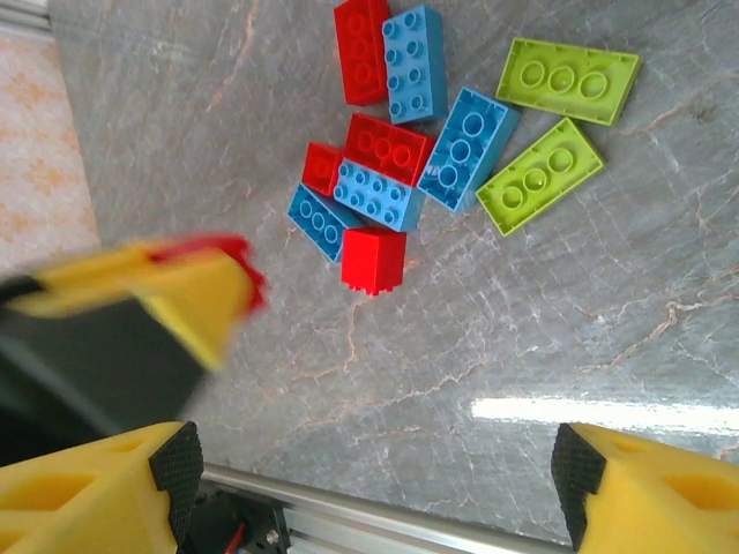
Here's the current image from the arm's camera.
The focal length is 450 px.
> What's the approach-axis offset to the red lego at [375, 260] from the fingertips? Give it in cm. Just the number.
20.5
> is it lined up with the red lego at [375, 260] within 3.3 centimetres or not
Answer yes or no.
No
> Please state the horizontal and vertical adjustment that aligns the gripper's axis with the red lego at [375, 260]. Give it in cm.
right: 0.1, down: 5.1
